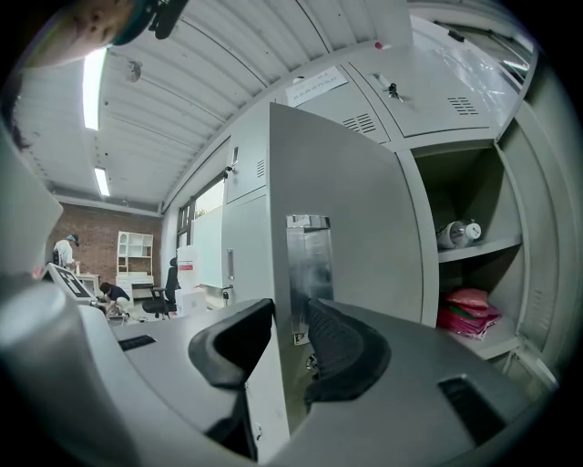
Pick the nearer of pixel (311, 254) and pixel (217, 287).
pixel (311, 254)

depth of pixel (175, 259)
75.1 inches

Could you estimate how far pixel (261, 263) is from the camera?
14.7 inches

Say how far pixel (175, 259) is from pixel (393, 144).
110.3 inches

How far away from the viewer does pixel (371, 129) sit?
9.6 inches

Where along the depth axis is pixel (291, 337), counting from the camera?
4.0 inches

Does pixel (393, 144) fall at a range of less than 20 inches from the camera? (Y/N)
Y

